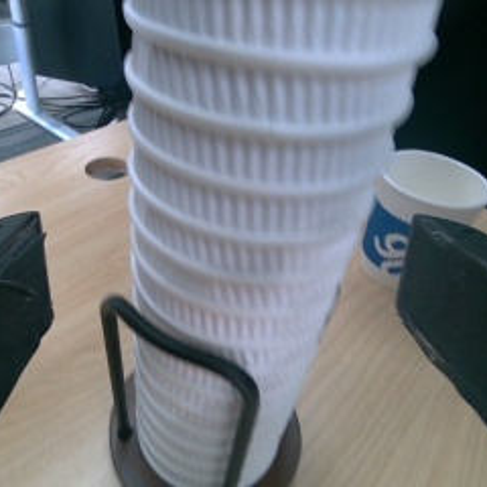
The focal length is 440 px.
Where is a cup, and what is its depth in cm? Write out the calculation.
Pixel: (429, 185)
Edge pixels: (362, 267), (457, 160)
Size in the image = √((457 − 362)² + (267 − 160)²) = 143 px
True size ≈ 11.0 cm
Depth = focal length × true size ÷ size in the image = 440 × 11.0 ÷ 143 = 33.8 cm
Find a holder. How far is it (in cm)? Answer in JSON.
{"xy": [114, 303], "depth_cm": 16.0}
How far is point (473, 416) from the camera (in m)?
0.275
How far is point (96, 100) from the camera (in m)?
2.095
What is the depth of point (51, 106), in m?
2.040
